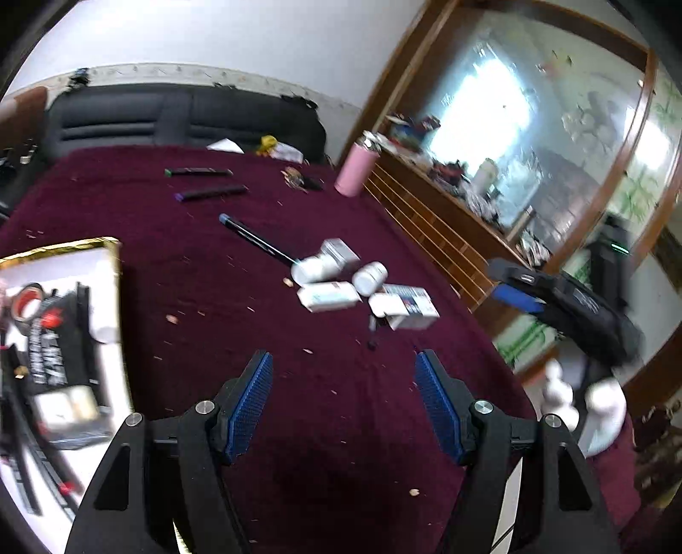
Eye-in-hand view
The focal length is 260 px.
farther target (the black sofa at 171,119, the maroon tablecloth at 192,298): The black sofa
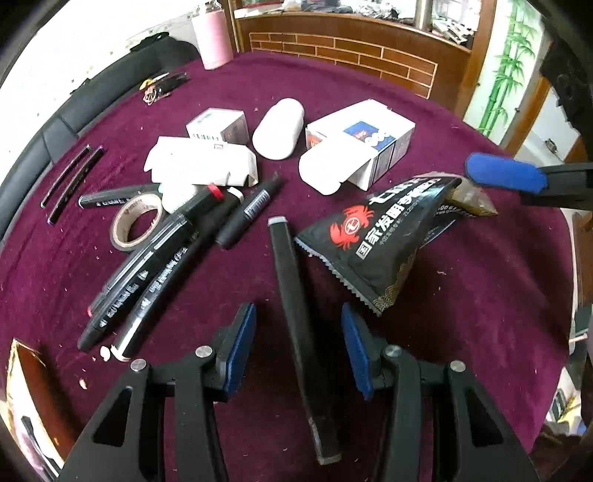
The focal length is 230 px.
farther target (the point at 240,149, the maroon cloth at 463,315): The point at 240,149
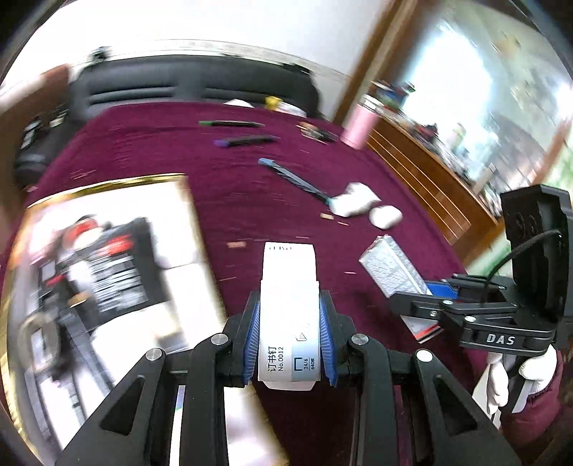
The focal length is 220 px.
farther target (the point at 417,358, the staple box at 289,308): The staple box at 289,308
